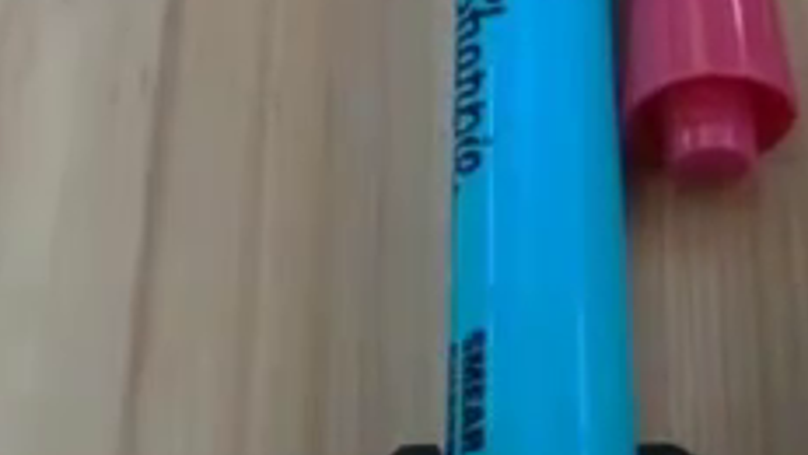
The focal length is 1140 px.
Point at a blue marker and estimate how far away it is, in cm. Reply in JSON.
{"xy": [543, 442], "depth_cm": 9.7}
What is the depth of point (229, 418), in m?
0.121
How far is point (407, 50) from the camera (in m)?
0.137
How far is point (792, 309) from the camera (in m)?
0.120
